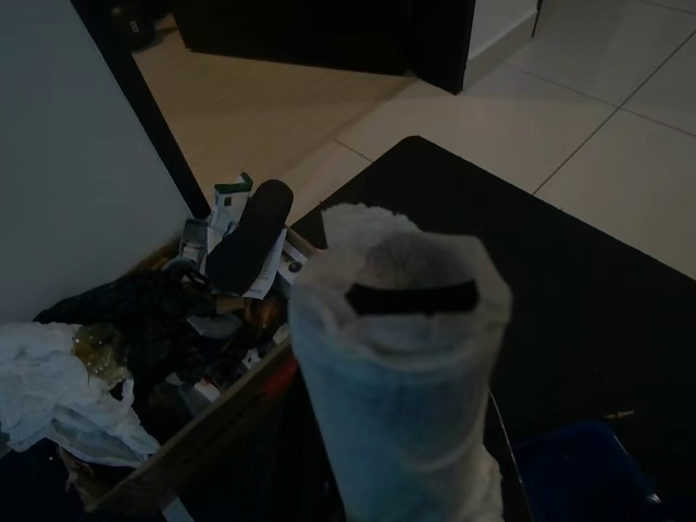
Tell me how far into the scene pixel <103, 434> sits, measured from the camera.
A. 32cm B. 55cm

B.

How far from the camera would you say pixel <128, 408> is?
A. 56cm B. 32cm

A.

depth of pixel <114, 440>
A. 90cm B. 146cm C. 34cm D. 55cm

D.

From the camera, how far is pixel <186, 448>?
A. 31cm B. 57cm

B.

